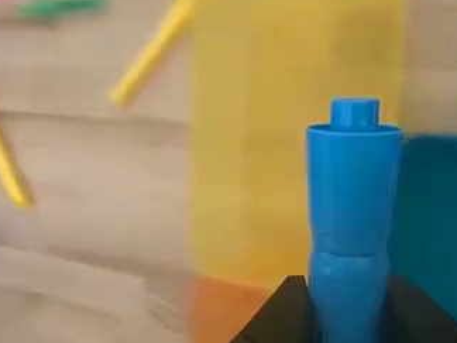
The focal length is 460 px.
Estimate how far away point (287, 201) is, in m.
0.35
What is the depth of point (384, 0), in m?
0.29
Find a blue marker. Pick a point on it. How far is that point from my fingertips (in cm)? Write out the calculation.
Where the fingertips would meet: at (336, 294), depth ≈ 10.9 cm
Blue marker: at (354, 144), depth ≈ 8.1 cm
Ahead = object depth − fingertip depth = 8.1 − 10.9 = -2.8 cm
Right of the fingertips ≈ 0.1 cm
Down from the fingertips ≈ -3.1 cm
Total distance = √(ahead² + right² + down²) = √((-2.8)² + 0.1² + (-3.1)²) = 4.2 cm
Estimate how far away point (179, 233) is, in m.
0.39
